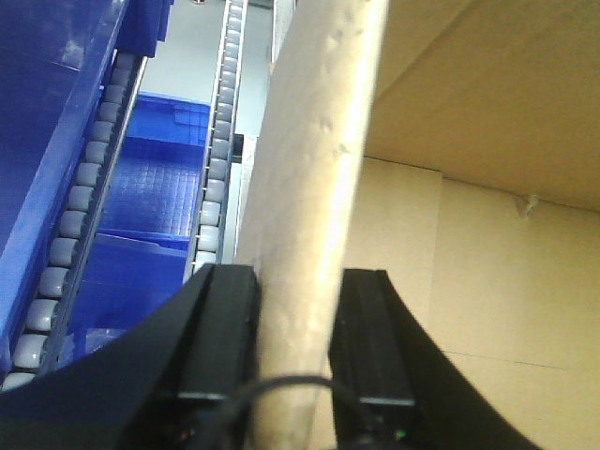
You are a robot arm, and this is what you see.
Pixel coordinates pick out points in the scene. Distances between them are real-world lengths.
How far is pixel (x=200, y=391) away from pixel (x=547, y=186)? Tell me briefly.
The 3D distance between pixel (x=200, y=391) and pixel (x=547, y=186) comes to 13.7 in.

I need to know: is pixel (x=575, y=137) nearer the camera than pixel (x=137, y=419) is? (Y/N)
N.

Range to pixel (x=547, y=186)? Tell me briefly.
Judging by eye, pixel (x=547, y=186) is 13.8 in from the camera.

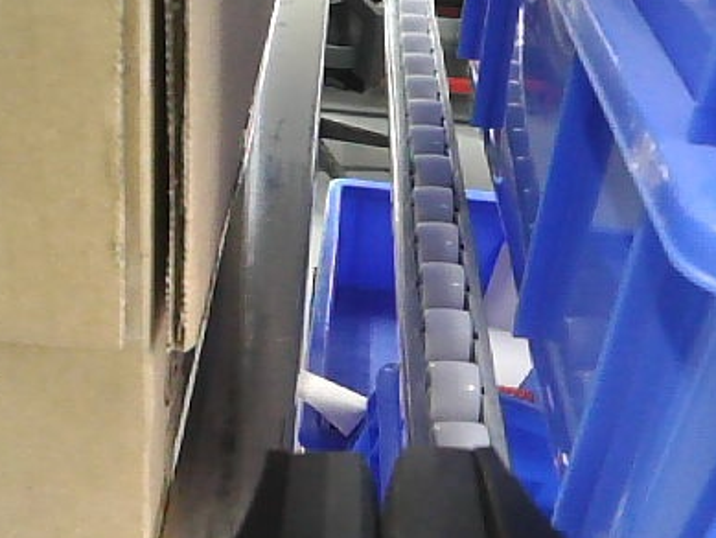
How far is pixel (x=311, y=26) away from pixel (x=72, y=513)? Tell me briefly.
The 3D distance between pixel (x=311, y=26) and pixel (x=72, y=513) comes to 19.6 in.

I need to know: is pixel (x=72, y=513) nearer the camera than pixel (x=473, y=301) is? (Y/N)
Y.

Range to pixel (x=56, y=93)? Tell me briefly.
Judging by eye, pixel (x=56, y=93) is 6.6 in from the camera.

